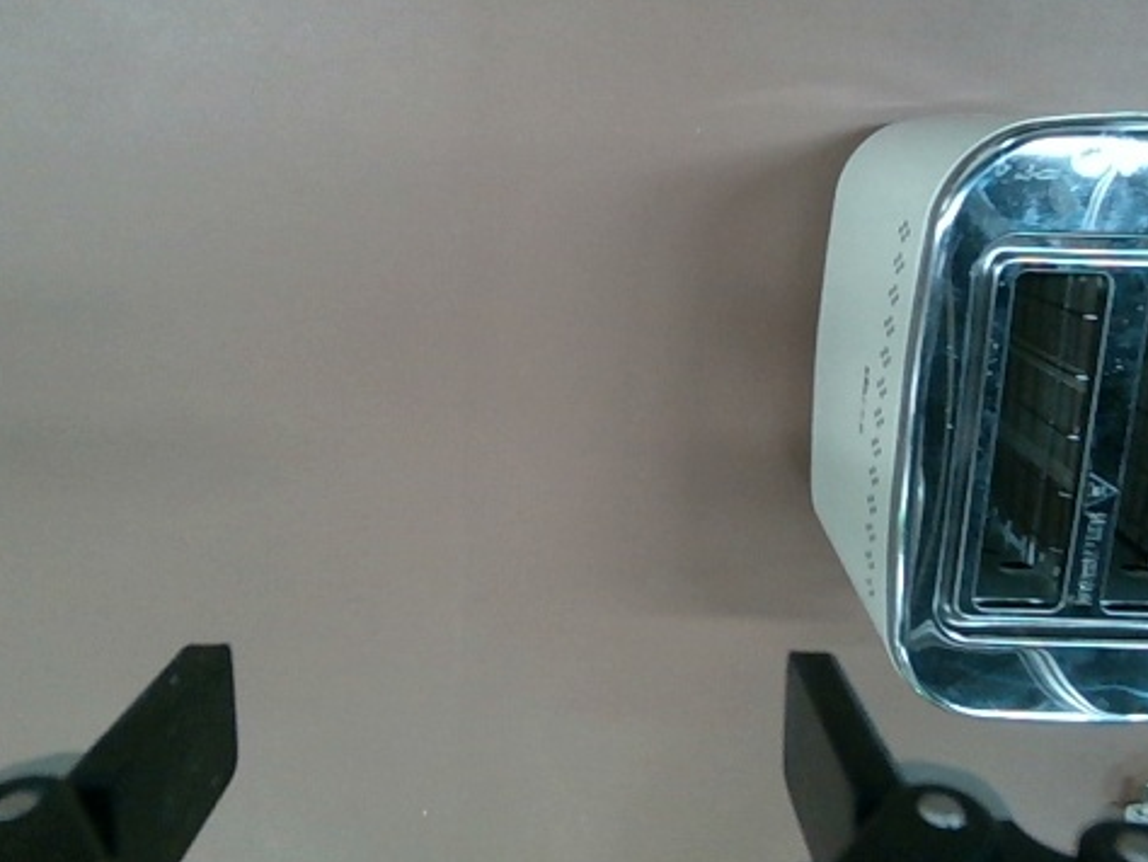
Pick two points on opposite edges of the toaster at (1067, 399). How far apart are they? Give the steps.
Actual span ≈ 24.2 cm
Edge pixels: (1046, 717), (1086, 118)
Span in pixels = √((1086 − 1046)² + (717 − 118)²) = 600 px
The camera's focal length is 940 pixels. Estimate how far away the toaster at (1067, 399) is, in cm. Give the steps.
Distance from the camera = focal length × actual span / span in pixels = 940 × 24.2 / 600 = 37.9 cm
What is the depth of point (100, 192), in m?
0.526
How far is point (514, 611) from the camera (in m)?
0.578
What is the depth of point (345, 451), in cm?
55.7
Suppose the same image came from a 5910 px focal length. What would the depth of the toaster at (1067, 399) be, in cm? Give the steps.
Distance from the camera = focal length × actual span / span in pixels = 5910 × 24.2 / 600 = 238.4 cm
